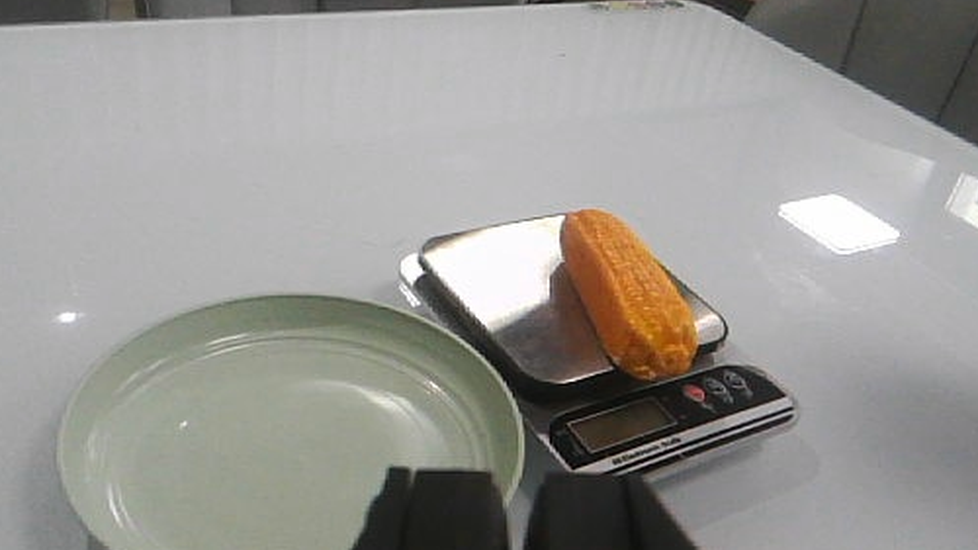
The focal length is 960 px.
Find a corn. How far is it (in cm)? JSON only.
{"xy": [638, 310], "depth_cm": 46.3}
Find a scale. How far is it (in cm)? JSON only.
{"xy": [493, 280], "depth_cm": 53.0}
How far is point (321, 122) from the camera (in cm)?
74.6
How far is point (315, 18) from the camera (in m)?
0.92
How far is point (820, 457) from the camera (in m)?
0.51
